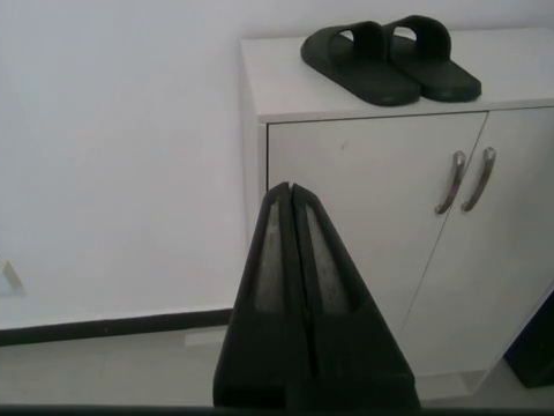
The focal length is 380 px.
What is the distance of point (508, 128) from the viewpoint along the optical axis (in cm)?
43.5

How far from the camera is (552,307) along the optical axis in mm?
775

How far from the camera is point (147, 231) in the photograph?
2.537 ft

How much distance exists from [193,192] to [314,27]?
1.198 feet

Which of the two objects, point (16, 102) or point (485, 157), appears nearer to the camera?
point (485, 157)

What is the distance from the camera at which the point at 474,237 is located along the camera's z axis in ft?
1.770

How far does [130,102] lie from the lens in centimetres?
61.2

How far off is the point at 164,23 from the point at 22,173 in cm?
37.3

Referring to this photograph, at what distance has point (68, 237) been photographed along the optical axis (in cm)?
74.9

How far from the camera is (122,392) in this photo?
0.864 metres

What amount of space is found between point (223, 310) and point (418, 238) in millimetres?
580

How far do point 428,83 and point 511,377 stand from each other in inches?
35.84

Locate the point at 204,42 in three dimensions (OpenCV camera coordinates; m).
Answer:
(-0.114, -0.259, 0.581)

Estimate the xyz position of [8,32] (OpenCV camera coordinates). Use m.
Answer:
(-0.391, -0.255, 0.524)

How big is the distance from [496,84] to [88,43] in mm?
561

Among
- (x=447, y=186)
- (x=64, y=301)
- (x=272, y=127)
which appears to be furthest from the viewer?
(x=64, y=301)

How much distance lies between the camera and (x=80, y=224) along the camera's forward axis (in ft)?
2.415

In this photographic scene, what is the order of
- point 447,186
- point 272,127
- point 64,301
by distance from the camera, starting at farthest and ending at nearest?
point 64,301 → point 447,186 → point 272,127

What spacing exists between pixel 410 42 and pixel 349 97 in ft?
0.604

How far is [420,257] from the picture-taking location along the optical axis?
549 mm

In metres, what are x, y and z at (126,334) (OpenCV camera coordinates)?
(-0.394, 0.329, 0.951)

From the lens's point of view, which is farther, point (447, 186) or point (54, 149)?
point (54, 149)

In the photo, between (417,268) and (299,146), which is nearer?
(299,146)
